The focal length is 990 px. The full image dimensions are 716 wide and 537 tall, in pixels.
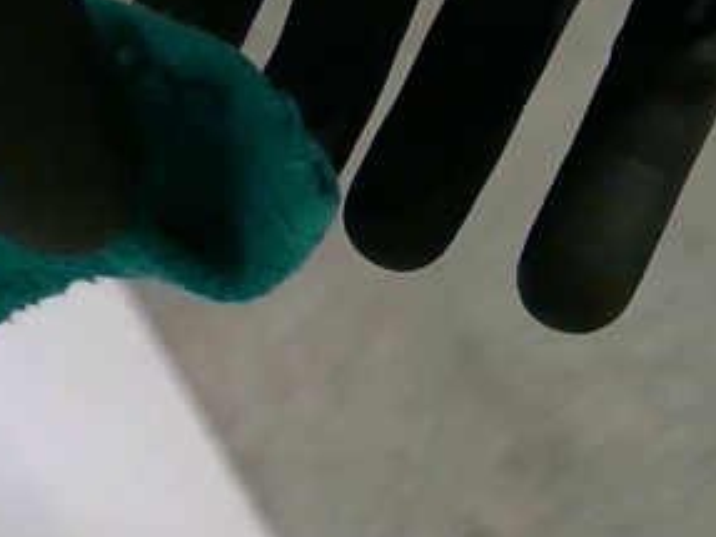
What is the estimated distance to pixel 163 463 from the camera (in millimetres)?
513

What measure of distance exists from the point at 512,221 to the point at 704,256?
0.099m

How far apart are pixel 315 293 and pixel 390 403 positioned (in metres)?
0.077

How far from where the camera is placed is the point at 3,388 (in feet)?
1.432

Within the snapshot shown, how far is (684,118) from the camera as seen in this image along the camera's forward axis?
0.395ft

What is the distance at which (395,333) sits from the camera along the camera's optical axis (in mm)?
562

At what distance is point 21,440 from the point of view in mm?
425

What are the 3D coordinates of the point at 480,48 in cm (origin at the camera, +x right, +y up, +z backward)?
(1.6, 2.9, -13.3)

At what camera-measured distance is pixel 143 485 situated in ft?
1.592

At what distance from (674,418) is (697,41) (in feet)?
1.410

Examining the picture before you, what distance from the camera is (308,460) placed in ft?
1.890

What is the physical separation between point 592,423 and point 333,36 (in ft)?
1.406

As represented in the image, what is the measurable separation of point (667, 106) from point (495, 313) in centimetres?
43.0

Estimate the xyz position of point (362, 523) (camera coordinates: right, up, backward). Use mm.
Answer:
(2, -147, -566)

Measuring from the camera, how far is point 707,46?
0.395ft

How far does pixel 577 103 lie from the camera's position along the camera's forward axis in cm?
54.0

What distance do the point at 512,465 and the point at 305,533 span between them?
129mm

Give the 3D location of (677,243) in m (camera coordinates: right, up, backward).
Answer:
(0.163, 0.012, -0.521)
